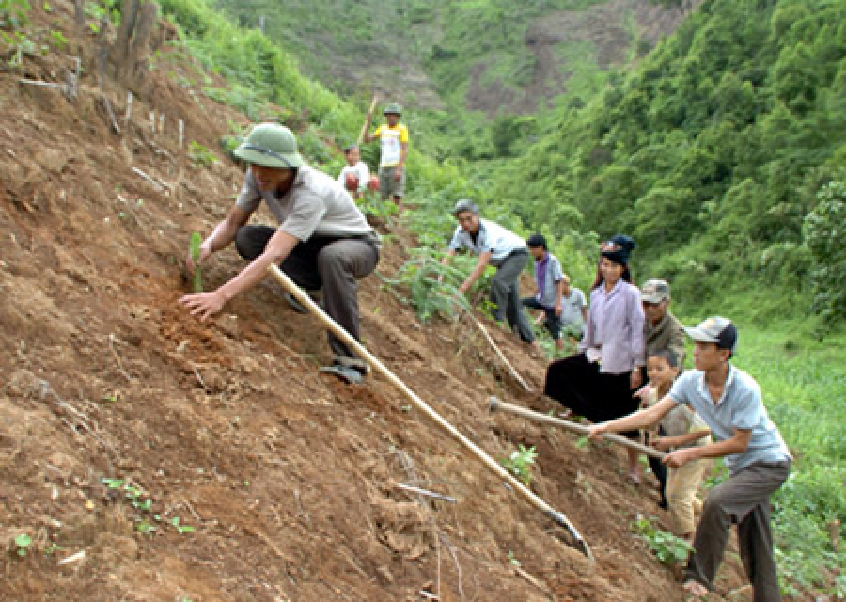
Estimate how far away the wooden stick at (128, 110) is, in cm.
496.5
